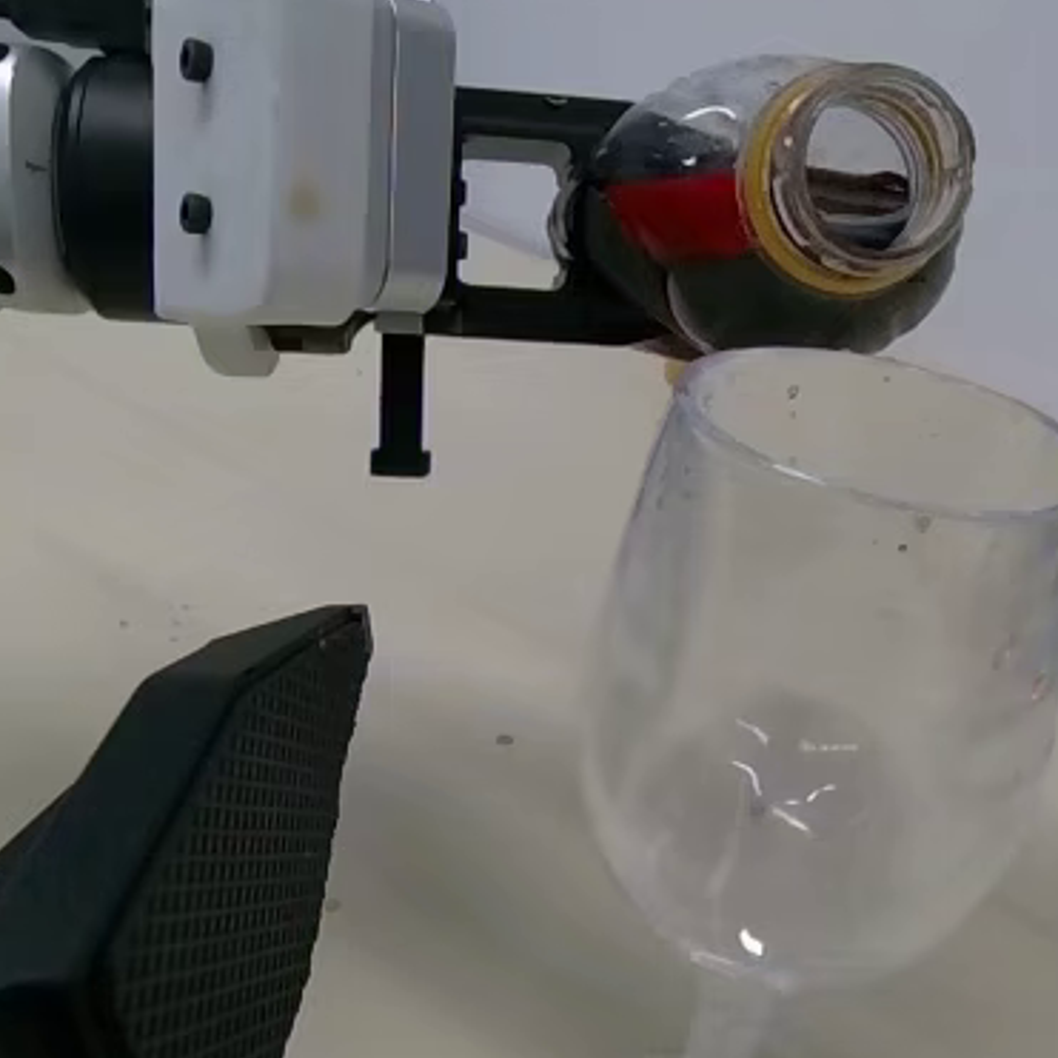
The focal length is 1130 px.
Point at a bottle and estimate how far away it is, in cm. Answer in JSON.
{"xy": [779, 198], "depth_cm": 15.8}
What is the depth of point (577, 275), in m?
0.211
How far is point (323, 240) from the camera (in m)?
0.146
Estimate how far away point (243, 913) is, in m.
0.073
